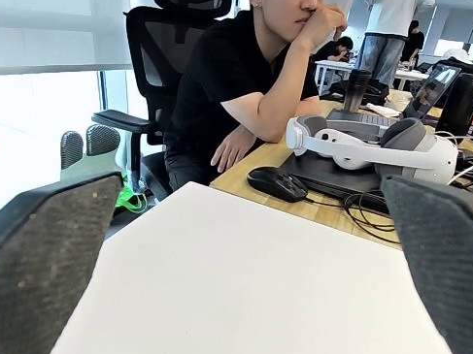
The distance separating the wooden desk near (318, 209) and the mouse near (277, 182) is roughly seventy-eight millimetres.
